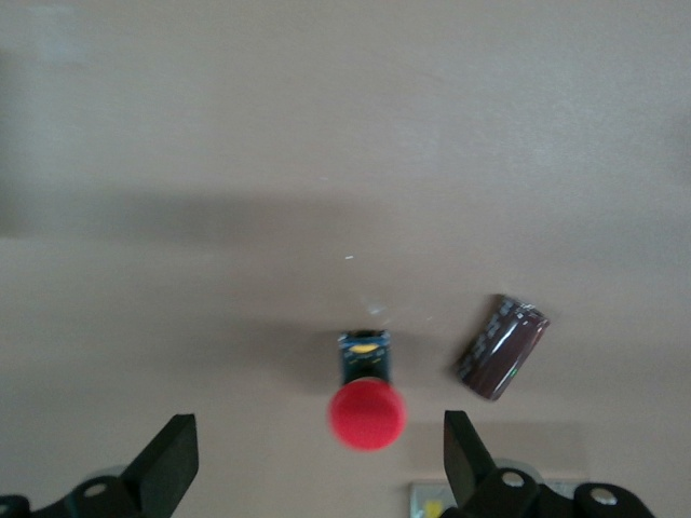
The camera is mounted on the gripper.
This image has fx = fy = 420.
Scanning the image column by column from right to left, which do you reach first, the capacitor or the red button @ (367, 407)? The capacitor
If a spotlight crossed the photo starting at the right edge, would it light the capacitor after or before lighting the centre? Before
